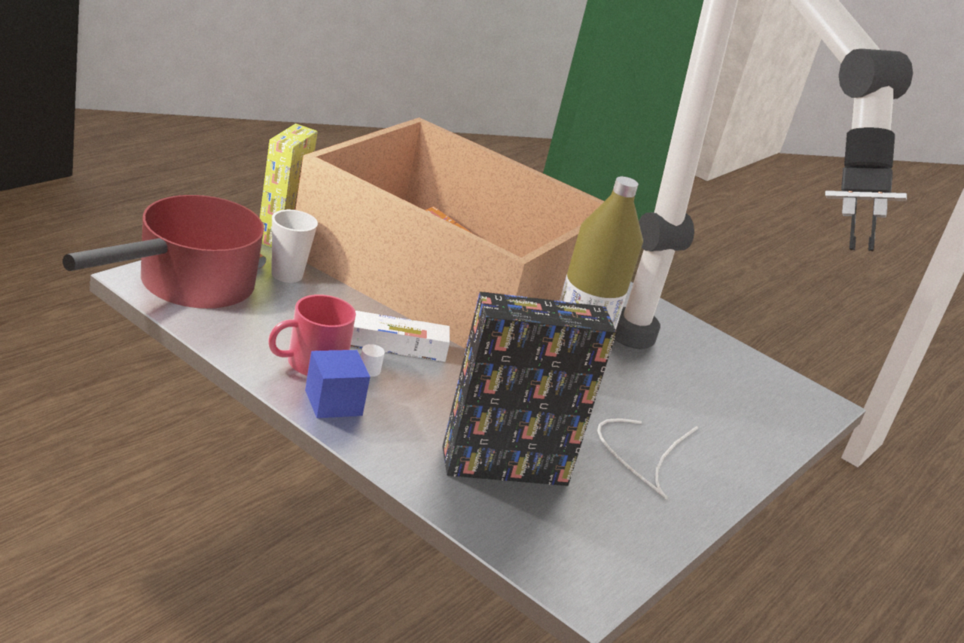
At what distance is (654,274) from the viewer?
1.784 meters

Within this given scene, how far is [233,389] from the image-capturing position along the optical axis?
1.551 m

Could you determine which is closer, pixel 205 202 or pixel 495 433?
pixel 495 433

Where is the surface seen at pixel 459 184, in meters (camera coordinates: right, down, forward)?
(-0.038, -0.232, 1.995)

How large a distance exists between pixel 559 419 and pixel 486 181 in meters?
0.638

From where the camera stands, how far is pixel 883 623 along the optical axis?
246.2 cm

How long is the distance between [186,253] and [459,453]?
19.27 inches

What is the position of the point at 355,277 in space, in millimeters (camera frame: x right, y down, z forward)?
(-194, -67, 1803)

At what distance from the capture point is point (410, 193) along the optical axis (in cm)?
205.9

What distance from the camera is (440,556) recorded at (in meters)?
2.351

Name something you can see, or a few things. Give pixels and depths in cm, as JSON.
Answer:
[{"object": "box", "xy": [401, 336], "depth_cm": 166.2}]

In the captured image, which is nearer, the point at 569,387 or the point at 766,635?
the point at 569,387

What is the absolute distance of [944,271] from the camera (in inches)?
105.27

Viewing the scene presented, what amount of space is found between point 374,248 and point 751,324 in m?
1.990

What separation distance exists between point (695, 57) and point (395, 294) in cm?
55.3

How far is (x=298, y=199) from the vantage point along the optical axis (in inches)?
71.40

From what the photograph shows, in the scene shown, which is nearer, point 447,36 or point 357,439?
point 357,439

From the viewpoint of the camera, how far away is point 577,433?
1454 mm
